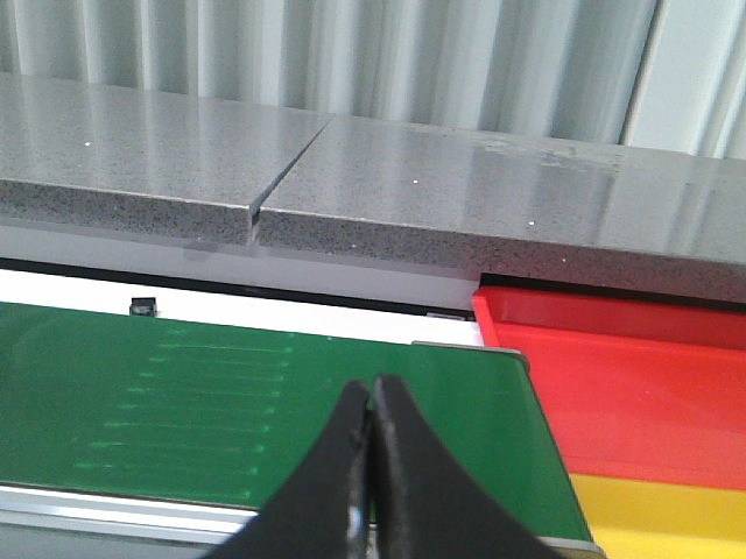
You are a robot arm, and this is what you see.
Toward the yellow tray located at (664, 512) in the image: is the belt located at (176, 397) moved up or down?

down

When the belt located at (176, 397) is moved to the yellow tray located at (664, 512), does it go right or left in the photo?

right

